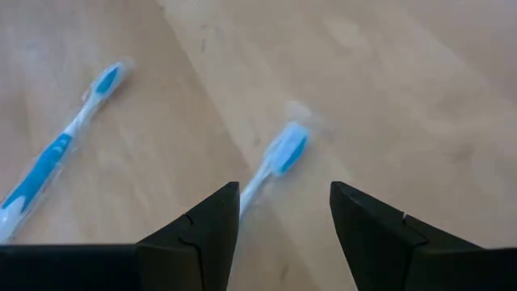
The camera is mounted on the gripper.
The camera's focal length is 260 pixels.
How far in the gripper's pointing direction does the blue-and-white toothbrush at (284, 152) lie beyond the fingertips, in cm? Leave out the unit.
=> 3.8
